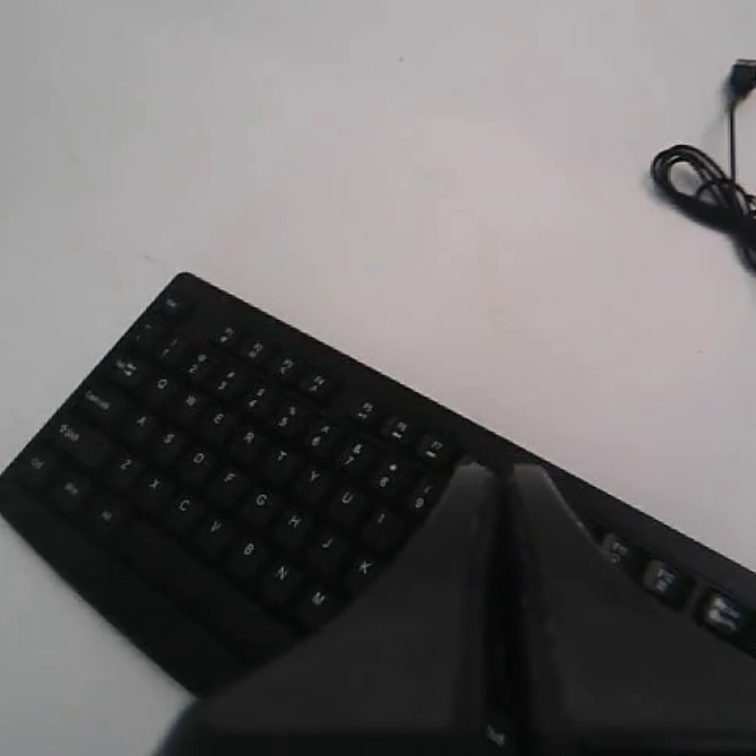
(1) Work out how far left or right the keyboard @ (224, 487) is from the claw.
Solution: Left: 11.2 centimeters.
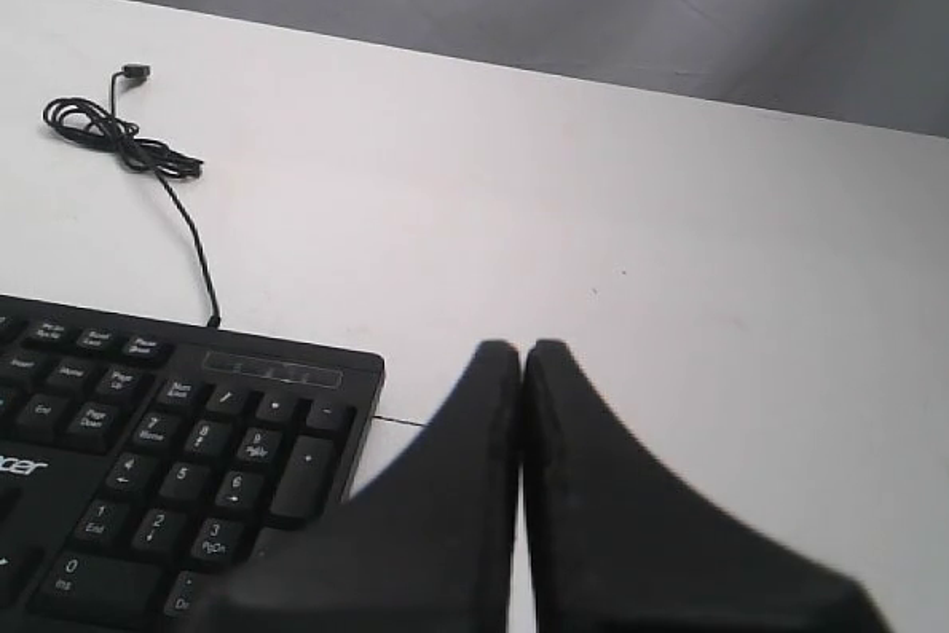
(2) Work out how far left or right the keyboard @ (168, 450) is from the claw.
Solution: Left: 12.3 centimeters.
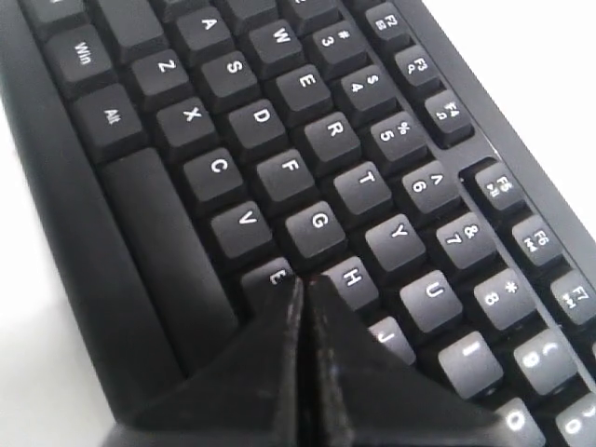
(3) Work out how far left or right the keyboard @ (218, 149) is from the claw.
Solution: Left: 2.5 centimeters.
